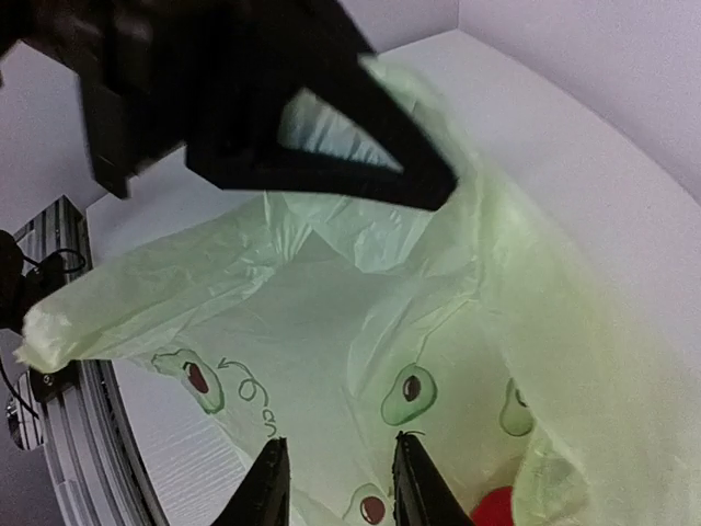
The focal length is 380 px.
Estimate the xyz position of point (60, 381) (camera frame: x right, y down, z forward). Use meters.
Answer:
(-0.306, 0.128, 0.316)

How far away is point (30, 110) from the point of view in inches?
13.36

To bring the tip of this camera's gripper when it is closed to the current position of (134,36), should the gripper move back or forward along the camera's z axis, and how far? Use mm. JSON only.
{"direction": "back", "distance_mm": 23}

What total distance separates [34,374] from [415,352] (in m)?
0.418

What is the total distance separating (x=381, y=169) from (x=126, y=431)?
1.149ft

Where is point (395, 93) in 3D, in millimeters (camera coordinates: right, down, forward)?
(16, -51, 104)

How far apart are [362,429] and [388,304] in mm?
114

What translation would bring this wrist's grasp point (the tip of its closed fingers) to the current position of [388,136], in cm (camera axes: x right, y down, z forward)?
(1.4, -8.9, 1.0)

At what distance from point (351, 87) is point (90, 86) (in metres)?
0.072

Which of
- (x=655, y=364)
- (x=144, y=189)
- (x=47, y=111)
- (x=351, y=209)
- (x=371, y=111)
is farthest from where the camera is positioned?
(x=144, y=189)

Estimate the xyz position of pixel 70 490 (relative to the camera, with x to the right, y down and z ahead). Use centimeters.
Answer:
(-27.4, 22.8, 26.2)

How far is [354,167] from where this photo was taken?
0.386 ft

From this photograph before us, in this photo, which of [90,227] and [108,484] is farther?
[90,227]

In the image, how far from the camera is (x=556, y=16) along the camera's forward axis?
423 millimetres

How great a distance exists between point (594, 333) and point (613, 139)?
11.80 inches

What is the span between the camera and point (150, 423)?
0.307 m

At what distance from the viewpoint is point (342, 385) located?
0.309 m

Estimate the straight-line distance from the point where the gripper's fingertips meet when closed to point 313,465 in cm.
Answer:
21.6

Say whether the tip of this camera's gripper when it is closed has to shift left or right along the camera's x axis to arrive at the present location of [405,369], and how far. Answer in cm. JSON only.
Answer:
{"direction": "right", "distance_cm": 5.4}

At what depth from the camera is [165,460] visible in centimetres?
28.8

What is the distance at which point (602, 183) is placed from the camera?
376 mm

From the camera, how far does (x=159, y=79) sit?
83 mm

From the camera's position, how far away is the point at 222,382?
32.2 centimetres

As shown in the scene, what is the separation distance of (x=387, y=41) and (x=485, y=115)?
0.251m

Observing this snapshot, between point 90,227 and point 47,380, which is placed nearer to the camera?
point 47,380

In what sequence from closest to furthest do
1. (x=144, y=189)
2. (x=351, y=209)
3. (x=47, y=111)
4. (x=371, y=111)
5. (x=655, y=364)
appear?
(x=371, y=111) < (x=351, y=209) < (x=655, y=364) < (x=47, y=111) < (x=144, y=189)

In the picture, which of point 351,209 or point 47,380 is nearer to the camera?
point 351,209
